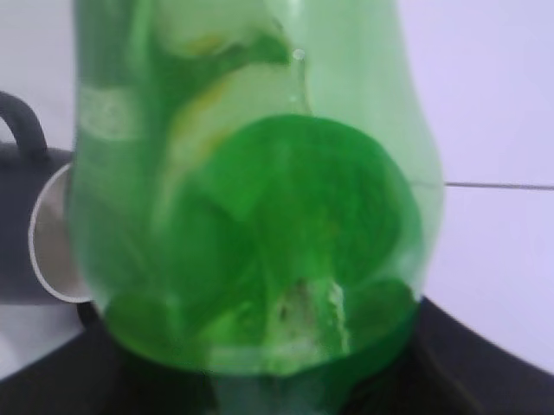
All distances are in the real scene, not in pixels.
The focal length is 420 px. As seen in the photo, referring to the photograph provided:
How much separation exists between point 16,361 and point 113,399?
0.593ft

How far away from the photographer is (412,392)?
0.07 metres

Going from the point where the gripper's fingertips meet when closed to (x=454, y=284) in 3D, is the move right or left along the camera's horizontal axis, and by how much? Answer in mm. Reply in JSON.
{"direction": "right", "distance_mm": 152}

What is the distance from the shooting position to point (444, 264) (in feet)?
1.23

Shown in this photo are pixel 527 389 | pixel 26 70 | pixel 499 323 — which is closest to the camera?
pixel 527 389

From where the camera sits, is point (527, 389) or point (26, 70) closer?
point (527, 389)

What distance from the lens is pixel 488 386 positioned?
5.9 cm

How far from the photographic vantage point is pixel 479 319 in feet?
1.17

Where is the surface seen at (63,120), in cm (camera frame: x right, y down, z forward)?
(-11.4, -3.8, 22.7)

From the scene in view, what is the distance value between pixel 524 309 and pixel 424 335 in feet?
1.10

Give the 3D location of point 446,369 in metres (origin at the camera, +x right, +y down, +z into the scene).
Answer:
(0.025, 0.027, 0.064)

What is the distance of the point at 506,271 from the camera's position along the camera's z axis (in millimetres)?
363

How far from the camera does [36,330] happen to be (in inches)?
8.42

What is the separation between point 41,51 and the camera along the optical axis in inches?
8.46

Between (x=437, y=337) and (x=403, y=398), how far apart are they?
13 millimetres

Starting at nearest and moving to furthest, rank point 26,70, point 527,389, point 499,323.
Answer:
point 527,389 < point 26,70 < point 499,323

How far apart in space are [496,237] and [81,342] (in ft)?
1.21

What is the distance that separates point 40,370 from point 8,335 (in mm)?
165

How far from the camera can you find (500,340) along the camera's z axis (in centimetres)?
34.8

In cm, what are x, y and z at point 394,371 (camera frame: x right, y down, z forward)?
(2.2, 3.4, 8.2)

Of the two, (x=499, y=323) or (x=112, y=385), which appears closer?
(x=112, y=385)

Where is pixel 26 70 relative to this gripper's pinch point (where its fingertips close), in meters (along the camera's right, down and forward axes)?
(-0.121, -0.084, 0.086)

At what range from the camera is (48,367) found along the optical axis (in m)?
0.07

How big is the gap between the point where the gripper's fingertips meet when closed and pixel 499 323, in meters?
0.31

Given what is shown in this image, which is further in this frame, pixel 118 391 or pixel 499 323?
pixel 499 323

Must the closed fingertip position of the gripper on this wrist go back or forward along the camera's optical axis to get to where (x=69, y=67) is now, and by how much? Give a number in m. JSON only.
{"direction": "forward", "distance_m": 0.111}
